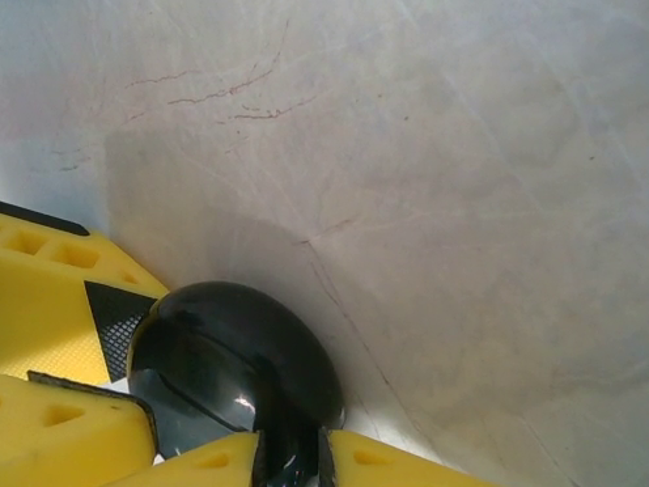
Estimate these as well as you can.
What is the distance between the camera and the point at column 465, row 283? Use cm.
8.0
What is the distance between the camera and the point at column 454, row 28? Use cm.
7.0
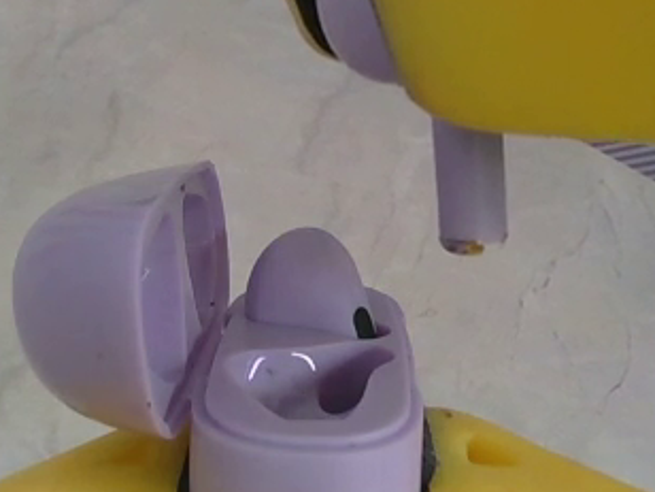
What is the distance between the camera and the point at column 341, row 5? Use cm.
6.4
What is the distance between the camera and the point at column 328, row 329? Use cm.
8.7
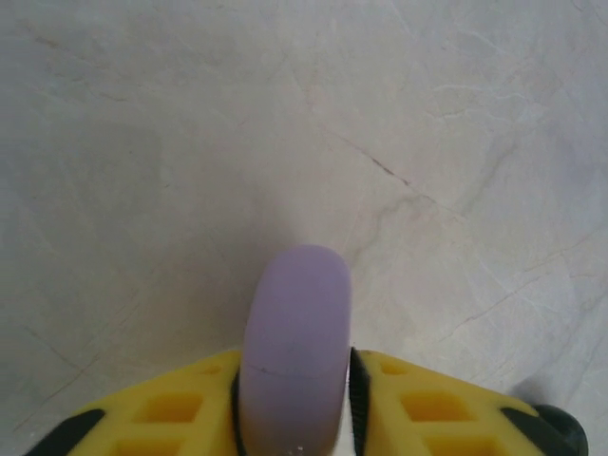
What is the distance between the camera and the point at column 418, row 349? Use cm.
13.8
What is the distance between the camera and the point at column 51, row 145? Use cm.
7.7
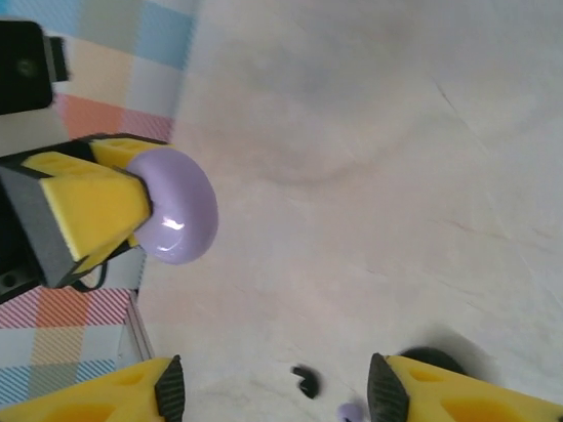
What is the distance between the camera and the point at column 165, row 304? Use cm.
60.6
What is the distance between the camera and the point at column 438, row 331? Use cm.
21.8
